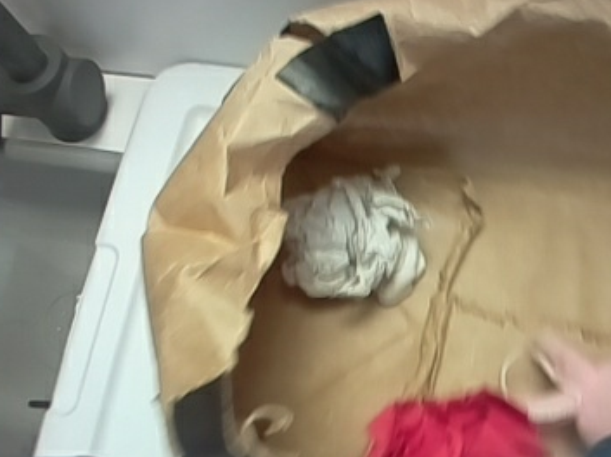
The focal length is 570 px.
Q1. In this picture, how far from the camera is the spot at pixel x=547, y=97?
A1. 24.1 centimeters

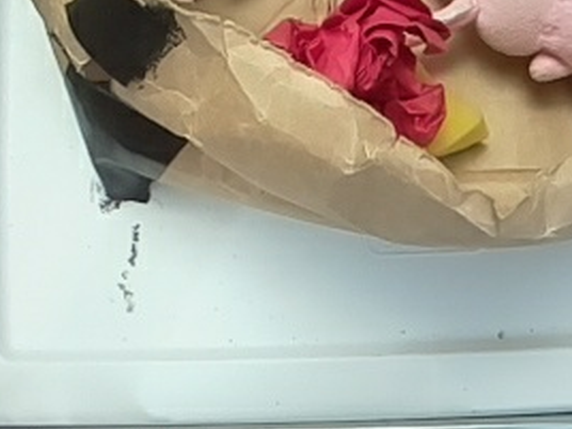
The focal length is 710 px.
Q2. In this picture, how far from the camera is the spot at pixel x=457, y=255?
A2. 28.1 centimeters

